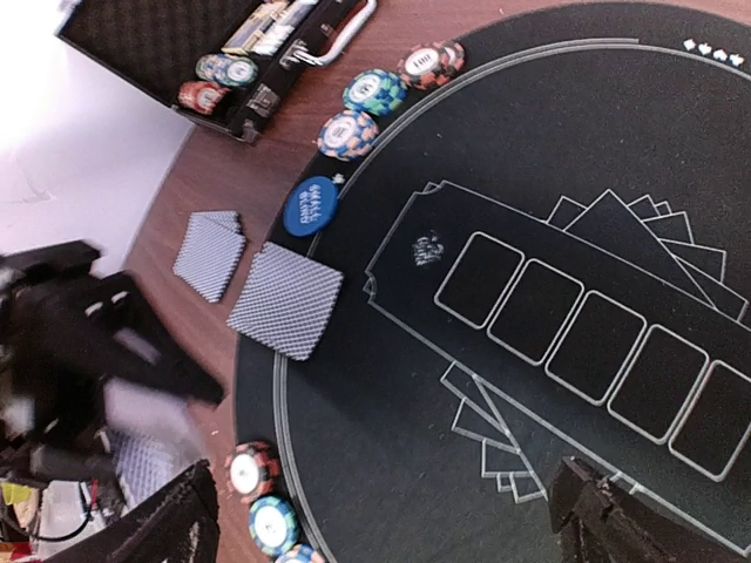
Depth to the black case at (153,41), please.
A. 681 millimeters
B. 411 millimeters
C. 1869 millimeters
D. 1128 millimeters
B
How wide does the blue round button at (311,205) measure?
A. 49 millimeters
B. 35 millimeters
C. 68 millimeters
A
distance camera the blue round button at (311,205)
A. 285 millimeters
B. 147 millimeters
A
